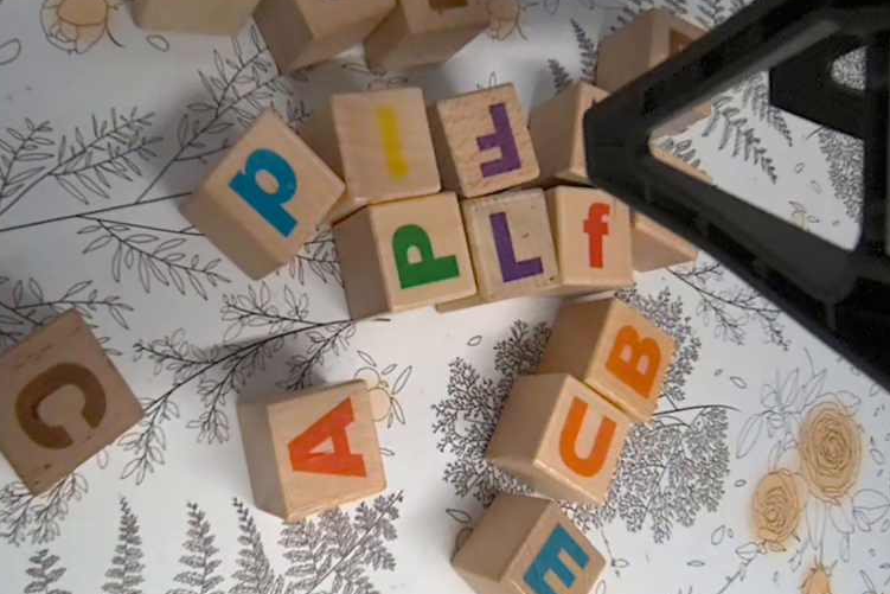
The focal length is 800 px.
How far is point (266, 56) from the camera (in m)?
0.243
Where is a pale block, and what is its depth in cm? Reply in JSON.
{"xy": [52, 403], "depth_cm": 18.2}
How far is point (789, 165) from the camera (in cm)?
34.6
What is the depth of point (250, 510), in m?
0.231
